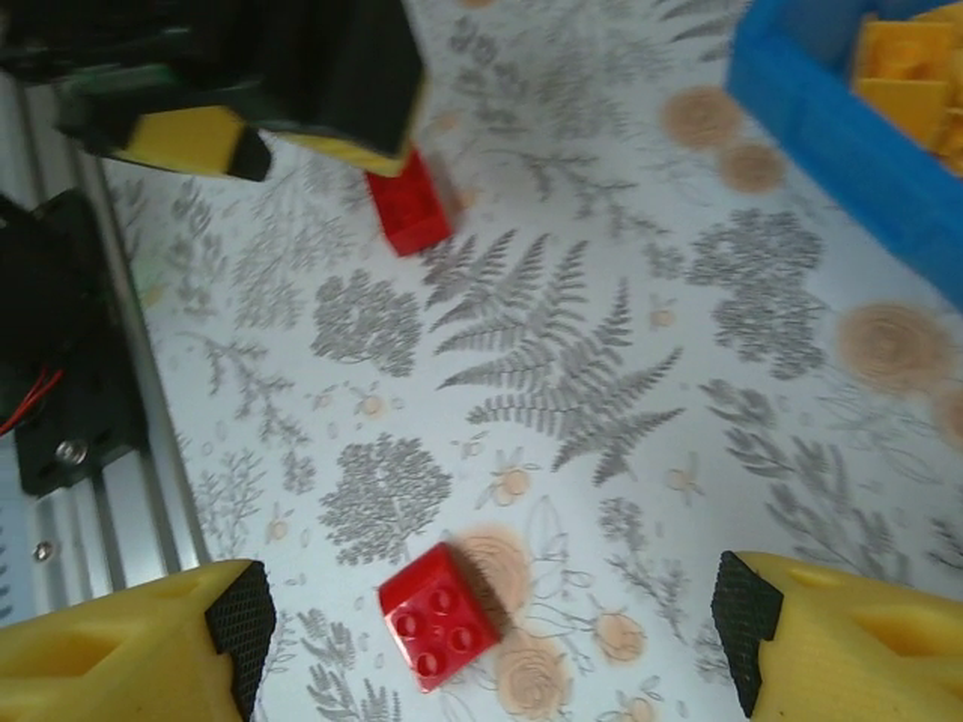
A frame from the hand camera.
### how about the square red plastic brick, up or down from the tool axis in the gripper cam?
Down

### Please report the left/right offset of the square red plastic brick from the gripper.
2.0 cm left

### How far forward along the approach axis does the square red plastic brick sit relative to the gripper's fingertips?
About 9.4 cm

